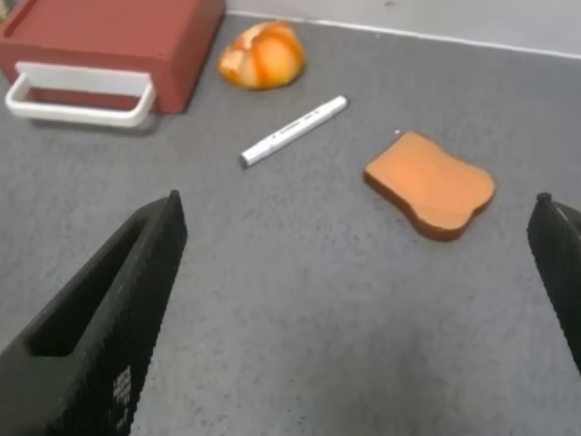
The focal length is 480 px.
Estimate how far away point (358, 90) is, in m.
0.579
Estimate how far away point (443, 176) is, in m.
0.482
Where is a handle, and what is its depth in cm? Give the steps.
Pixel: (40, 74)
Edge pixels: (10, 88), (152, 101)
Size in the image = √((152 - 10)² + (101 - 88)²) = 143 px
Real size ≈ 15.4 cm
Distance = focal length × real size / size in the image = 480 × 15.4 / 143 = 51.7 cm
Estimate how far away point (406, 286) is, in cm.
43.8
